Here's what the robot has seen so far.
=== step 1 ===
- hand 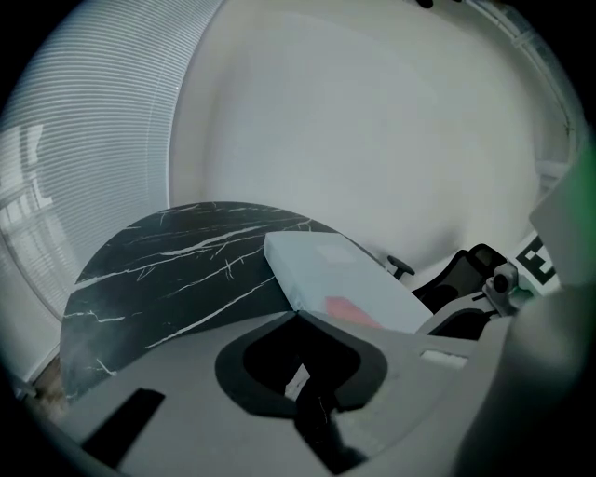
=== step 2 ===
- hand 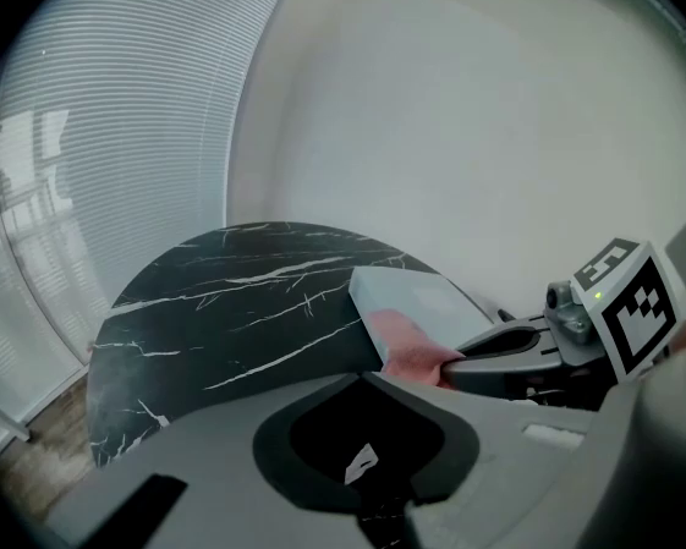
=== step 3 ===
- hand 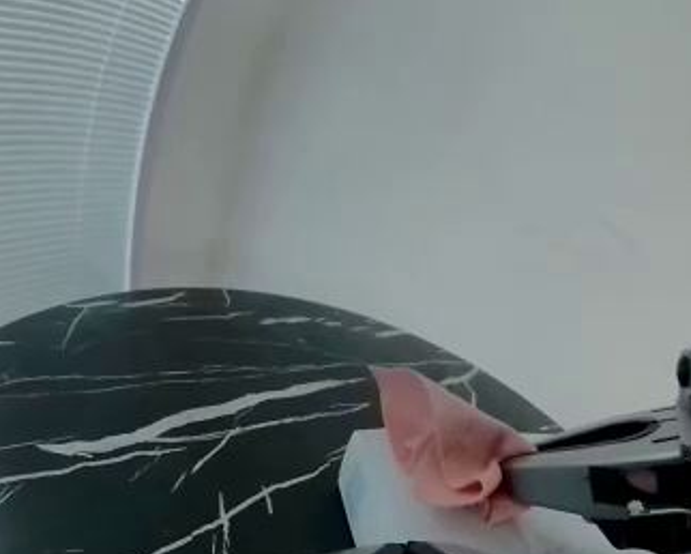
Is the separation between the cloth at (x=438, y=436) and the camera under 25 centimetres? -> yes
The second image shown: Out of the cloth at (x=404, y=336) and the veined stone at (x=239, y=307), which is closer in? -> the cloth
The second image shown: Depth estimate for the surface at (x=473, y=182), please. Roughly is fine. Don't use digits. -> sixty-four centimetres
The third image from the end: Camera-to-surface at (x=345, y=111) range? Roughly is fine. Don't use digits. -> sixty-one centimetres
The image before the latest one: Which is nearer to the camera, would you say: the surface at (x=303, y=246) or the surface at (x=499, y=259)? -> the surface at (x=303, y=246)
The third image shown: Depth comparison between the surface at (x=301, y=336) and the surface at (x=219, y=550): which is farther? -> the surface at (x=301, y=336)
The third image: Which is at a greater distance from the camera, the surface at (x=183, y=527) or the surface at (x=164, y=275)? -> the surface at (x=164, y=275)
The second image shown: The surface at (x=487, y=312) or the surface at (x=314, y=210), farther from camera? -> the surface at (x=314, y=210)
